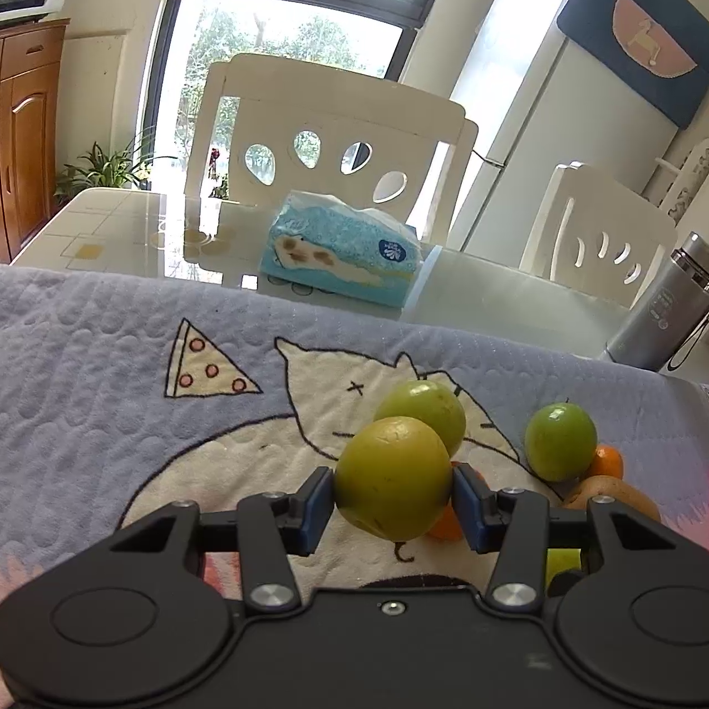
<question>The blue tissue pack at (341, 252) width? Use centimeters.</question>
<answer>Around 7.5 centimeters, I'd say.</answer>
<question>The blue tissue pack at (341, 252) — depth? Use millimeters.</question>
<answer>327 millimeters, roughly.</answer>
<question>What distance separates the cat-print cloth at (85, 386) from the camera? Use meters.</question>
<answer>About 0.177 meters.</answer>
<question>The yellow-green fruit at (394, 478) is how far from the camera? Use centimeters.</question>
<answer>I'd say 12.5 centimeters.</answer>
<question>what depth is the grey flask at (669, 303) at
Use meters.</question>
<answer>0.387 meters or so.</answer>
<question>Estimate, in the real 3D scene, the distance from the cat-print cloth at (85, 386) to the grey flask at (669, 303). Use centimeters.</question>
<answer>Estimated: 52.8 centimeters.</answer>
